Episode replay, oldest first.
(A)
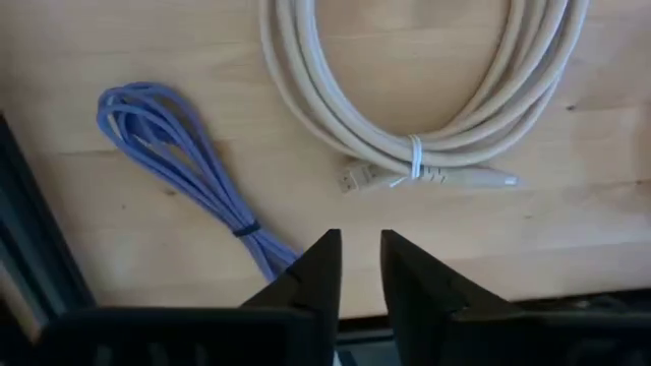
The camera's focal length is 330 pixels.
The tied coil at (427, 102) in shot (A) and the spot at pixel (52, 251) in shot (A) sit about 23.3 cm from each other.
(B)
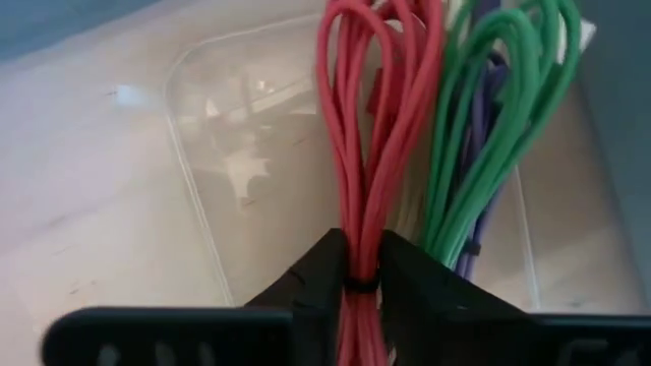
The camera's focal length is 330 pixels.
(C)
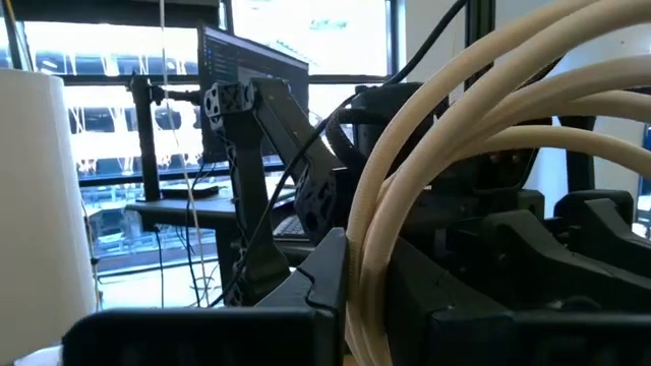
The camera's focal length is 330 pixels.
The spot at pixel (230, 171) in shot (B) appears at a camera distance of 11.1 cm.
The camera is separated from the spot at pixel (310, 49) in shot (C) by 323.0 cm.
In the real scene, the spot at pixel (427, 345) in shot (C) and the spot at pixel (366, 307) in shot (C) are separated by 3.1 cm, point to point.
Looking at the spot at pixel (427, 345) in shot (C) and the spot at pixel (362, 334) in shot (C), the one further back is the spot at pixel (362, 334) in shot (C).
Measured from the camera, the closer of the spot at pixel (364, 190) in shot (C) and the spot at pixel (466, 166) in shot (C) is the spot at pixel (364, 190) in shot (C).
